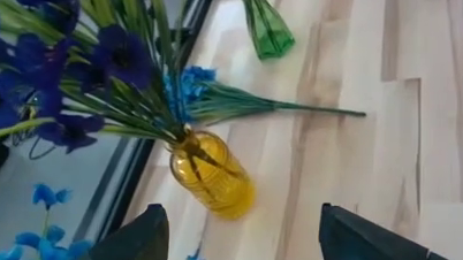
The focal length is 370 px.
Relative to the yellow vase, tell me if the purple flower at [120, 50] is right or left in the image.
Left

Quick one: is the yellow vase farther from the lens than the purple flower, or closer?
Farther

In this photo, which way must the yellow vase travel vertically to reach the purple flower: up or down?
Up

